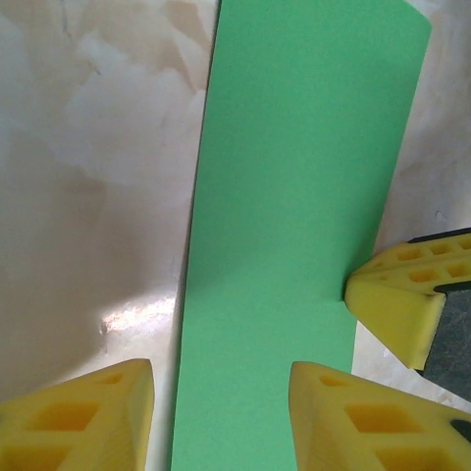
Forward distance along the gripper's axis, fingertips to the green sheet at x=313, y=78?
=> 0.065 metres
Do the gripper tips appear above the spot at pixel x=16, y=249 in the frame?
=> No
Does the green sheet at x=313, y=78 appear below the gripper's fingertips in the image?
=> No
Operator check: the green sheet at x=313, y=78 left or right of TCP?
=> Right
